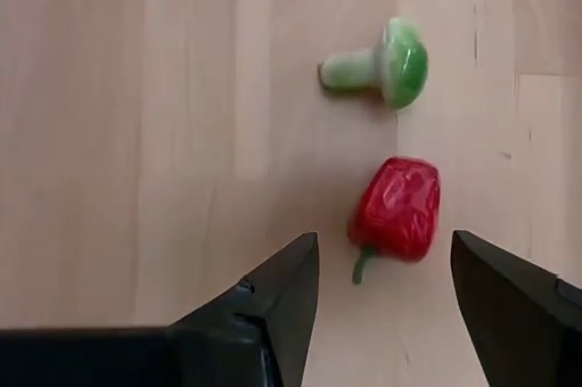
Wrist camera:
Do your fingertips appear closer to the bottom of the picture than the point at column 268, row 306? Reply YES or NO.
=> NO
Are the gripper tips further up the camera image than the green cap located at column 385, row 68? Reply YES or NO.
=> NO
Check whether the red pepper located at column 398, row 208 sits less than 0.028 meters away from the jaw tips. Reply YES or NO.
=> YES
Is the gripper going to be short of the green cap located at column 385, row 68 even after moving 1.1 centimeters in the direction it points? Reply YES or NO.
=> YES
